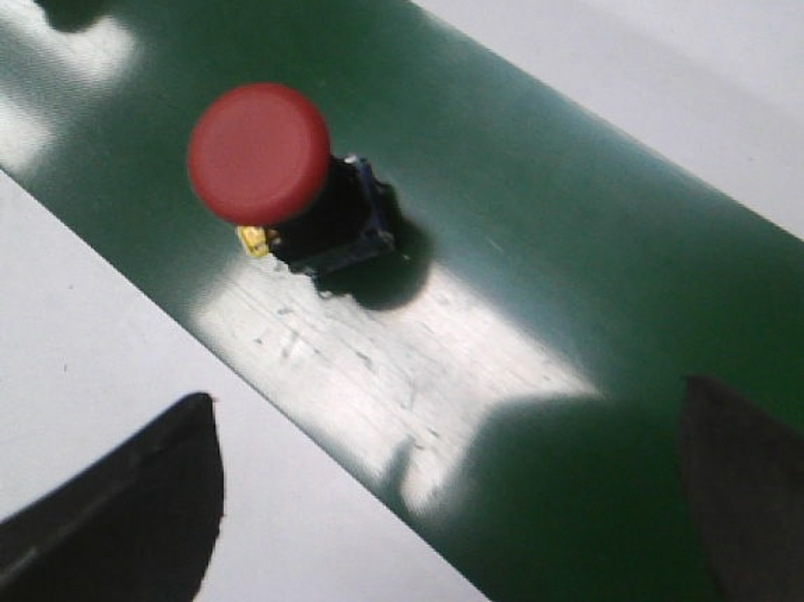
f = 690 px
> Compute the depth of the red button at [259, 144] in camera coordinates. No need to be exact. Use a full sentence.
The distance from the camera to the red button at [259, 144] is 7 inches.
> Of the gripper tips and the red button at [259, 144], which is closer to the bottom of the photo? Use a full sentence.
The gripper tips are closer to the bottom edge than the red button at [259, 144].
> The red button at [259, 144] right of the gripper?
no
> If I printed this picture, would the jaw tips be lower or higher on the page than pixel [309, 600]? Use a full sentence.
The jaw tips are higher in the picture.
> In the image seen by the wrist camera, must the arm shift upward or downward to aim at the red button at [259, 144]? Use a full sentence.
From the wrist cam's viewpoint, getting the tool on the red button at [259, 144] means going up.
